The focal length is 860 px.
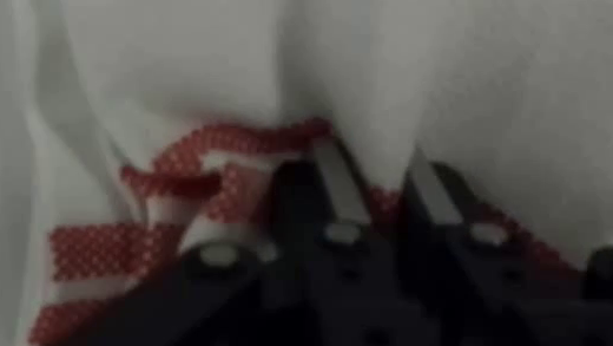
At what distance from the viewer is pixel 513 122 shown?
16.3cm

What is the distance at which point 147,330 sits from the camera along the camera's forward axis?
0.105 metres

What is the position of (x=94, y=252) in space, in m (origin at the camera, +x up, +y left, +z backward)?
(-0.015, 0.039, -0.156)

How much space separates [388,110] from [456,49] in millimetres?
17

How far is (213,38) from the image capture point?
0.498 feet

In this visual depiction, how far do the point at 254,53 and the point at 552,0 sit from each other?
53 mm

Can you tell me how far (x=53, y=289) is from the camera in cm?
15.6

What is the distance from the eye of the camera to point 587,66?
0.520 feet

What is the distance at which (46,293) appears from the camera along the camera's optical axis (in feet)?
0.515

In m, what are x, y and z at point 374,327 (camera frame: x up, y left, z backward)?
(-0.018, -0.008, -0.103)

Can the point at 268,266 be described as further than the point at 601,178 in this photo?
No

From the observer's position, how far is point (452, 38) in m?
0.153

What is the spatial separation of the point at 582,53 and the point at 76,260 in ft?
0.321

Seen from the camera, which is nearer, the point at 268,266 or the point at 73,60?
the point at 268,266

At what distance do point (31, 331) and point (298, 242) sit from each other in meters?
0.062

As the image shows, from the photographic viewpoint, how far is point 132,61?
152mm

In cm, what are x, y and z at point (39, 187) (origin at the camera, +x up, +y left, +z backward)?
(-0.3, 5.1, -16.1)

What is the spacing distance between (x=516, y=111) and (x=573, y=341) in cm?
6.5

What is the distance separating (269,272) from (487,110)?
57 mm

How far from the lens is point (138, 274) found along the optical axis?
159mm

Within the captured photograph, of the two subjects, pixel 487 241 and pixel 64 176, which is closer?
pixel 487 241
